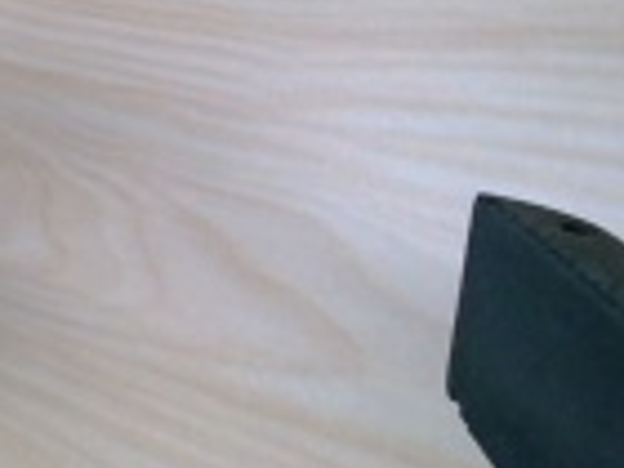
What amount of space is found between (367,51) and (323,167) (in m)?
0.033

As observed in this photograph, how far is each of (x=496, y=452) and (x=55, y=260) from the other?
0.187 meters

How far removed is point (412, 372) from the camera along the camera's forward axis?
206mm

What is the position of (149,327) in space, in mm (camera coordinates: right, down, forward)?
(-40, 23, 240)

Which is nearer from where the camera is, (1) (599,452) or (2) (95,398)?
(1) (599,452)

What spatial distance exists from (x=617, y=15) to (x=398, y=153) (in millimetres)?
52

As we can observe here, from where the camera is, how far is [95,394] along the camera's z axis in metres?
0.238

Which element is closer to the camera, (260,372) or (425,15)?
(260,372)

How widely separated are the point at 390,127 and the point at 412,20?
30mm

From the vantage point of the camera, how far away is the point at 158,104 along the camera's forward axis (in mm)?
273

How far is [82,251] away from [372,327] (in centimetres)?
8.9

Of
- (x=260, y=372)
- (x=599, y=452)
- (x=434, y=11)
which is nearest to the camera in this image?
(x=599, y=452)

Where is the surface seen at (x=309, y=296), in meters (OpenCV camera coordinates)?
(-0.001, 0.014, 0.225)

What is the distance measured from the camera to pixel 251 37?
269 millimetres

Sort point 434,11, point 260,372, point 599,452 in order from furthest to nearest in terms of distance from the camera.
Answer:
point 434,11
point 260,372
point 599,452

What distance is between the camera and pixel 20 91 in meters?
0.307

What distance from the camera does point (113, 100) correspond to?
0.932 ft

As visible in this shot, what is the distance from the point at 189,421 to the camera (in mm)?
223

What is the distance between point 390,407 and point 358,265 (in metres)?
0.033

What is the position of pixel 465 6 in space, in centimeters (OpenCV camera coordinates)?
(3.5, -5.4, 24.0)

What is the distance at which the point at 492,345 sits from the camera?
10.0 cm

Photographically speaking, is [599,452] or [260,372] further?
[260,372]

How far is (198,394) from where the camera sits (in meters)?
0.226
